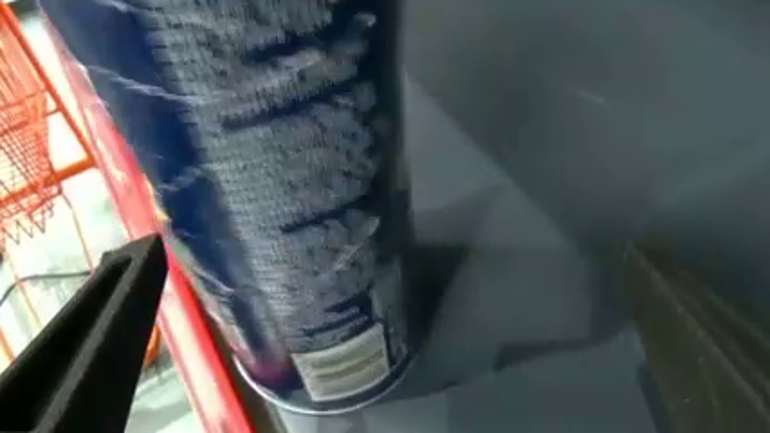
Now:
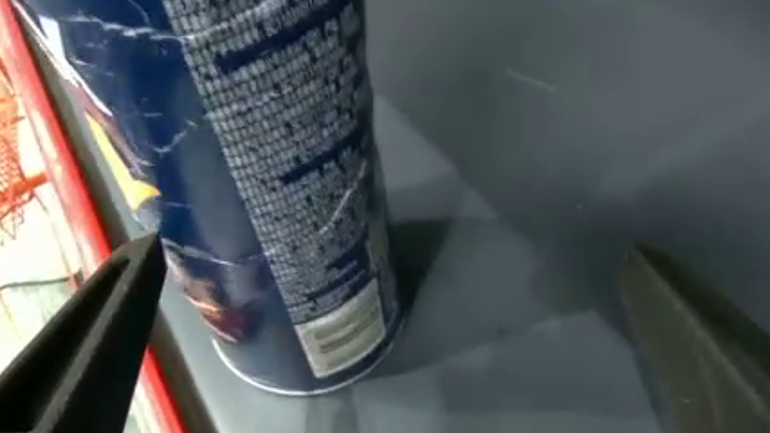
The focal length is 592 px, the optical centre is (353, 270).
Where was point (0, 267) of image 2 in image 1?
[23, 259]
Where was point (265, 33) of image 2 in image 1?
moved
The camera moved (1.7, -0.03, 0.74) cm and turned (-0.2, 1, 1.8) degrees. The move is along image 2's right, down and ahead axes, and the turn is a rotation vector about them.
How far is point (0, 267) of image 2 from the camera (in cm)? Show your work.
Same point in image 1: (23, 259)
Lens distortion: small
Without the rotation = (23, 259) rotated by (0.2, -1, -1.8) degrees = (9, 267)
Parallax in x = 9 − 0 = 9 px, too small to triangulate
Depth ≈ 139.0 cm
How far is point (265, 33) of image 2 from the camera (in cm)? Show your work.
Same point in image 1: it moved, so can't triangulate
Depth ≈ 10.0 cm
